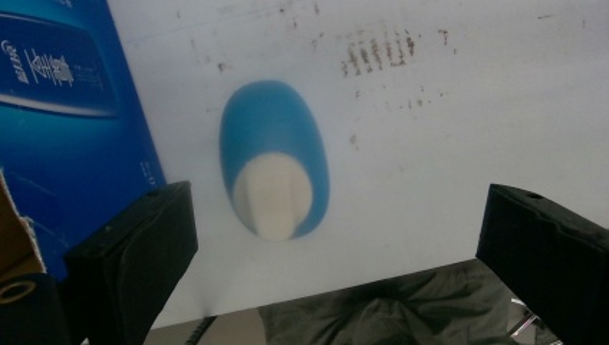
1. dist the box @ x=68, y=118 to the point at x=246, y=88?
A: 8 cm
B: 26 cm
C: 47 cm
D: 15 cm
D
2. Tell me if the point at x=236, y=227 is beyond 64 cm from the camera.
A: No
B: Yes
A
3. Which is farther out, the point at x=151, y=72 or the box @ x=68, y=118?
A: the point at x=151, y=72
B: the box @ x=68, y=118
A
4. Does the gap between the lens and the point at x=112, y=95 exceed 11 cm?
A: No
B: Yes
B
